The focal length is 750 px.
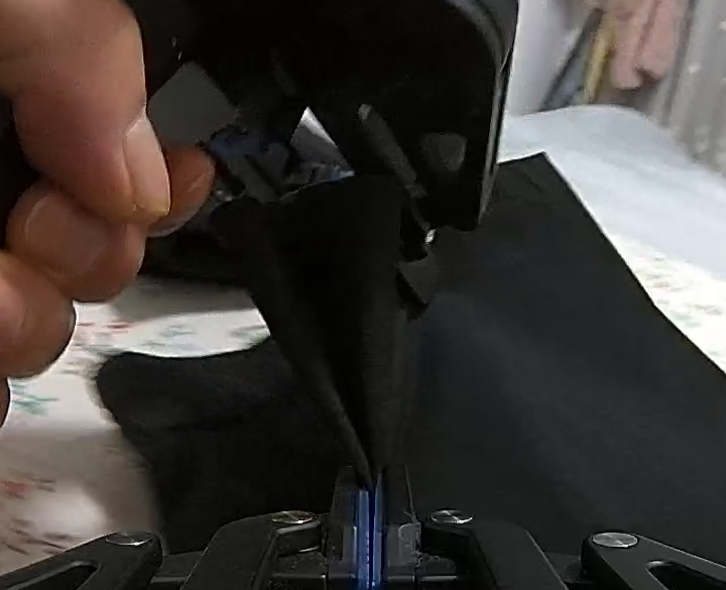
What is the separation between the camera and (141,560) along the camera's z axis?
3.33 inches

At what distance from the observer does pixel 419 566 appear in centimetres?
9.7

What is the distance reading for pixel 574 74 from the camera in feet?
7.478

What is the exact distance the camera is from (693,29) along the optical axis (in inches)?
82.08

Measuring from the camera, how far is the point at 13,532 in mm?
203

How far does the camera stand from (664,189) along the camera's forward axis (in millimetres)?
1006

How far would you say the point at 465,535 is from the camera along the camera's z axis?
0.097 metres
